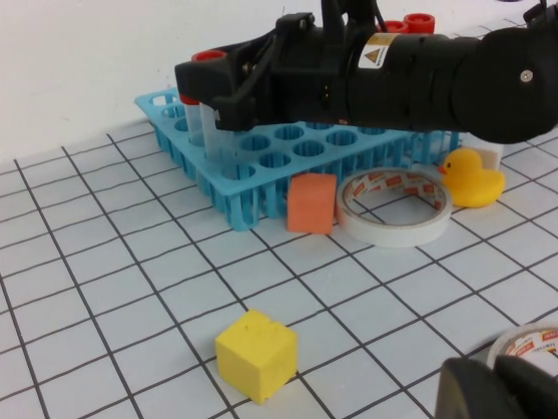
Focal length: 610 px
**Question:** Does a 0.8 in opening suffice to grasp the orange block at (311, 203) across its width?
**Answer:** No.

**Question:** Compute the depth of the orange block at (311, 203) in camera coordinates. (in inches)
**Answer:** Approx. 18.9 in.

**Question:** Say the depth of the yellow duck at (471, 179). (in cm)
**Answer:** Approx. 50.4 cm.

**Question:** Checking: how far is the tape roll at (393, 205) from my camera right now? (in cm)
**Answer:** Approx. 52.3 cm.

